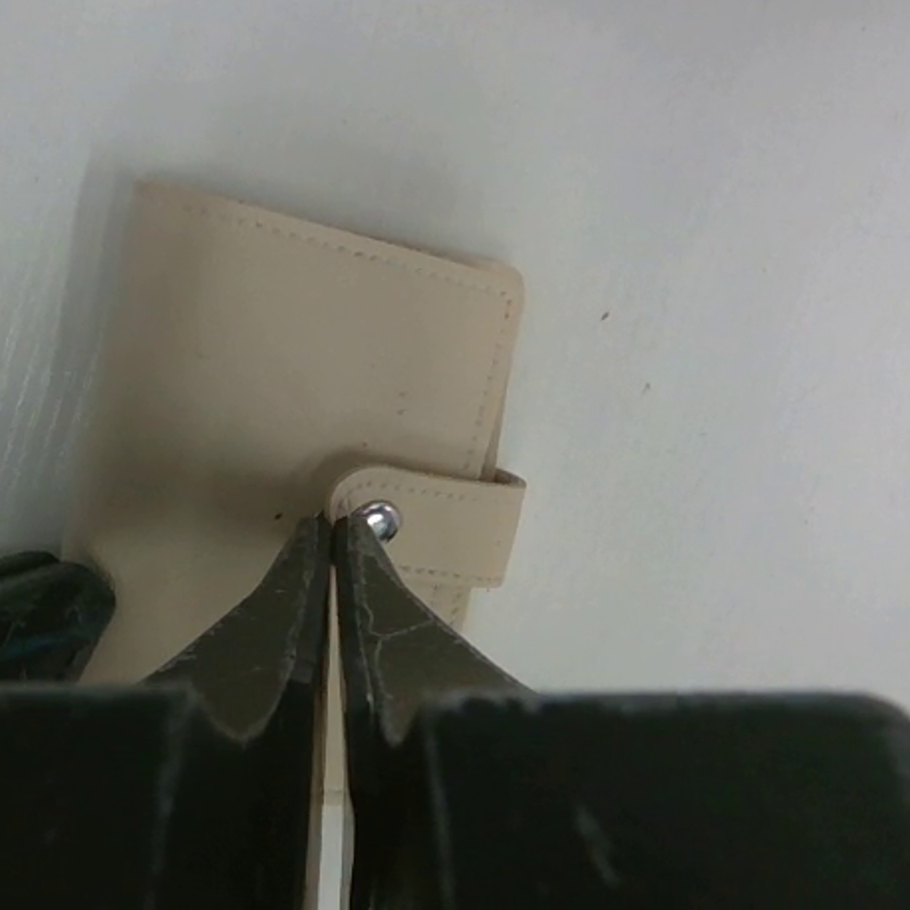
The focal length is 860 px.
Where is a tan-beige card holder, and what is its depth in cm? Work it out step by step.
Location: (310, 342)
Endpoints: (93, 426), (519, 504)
Size in pixels = √((519 - 93)² + (504 - 426)²) = 433 px
Real size ≈ 8.1 cm
Depth = focal length · real size / size in pixels = 860 · 8.1 / 433 = 16.1 cm
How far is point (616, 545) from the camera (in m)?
0.200
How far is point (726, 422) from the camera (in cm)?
20.7
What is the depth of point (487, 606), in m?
0.189
